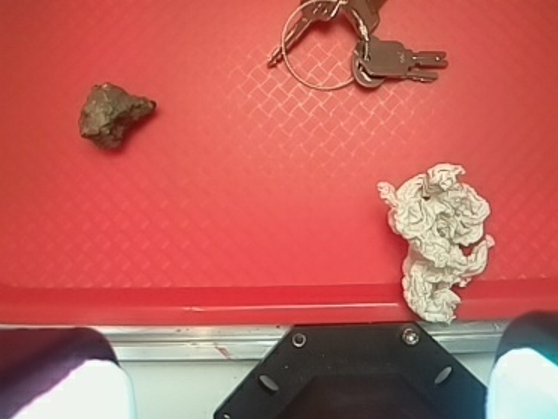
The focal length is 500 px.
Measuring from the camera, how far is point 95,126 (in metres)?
0.262

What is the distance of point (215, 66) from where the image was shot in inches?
11.22

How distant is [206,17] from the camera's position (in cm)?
28.6

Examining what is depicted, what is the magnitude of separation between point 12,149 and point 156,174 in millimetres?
89

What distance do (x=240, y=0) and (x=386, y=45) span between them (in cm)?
8.9

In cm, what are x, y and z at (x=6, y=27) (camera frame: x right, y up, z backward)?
(-16.7, 11.0, -29.3)

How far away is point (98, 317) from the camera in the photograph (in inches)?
10.80

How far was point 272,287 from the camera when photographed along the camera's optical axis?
279 mm

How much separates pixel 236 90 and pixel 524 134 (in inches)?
6.62

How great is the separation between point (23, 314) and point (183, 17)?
0.633ft

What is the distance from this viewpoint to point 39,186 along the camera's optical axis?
0.289m

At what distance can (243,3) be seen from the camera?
285 millimetres

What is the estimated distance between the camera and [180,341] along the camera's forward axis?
0.932ft

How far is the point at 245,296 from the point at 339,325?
2.10 inches

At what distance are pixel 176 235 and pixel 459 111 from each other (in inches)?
6.96

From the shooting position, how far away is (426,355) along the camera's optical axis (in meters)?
0.252

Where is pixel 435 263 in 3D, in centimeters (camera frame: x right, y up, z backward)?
(8.0, -2.8, -25.3)

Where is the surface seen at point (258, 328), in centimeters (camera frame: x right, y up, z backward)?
(-1.1, -6.6, -27.9)
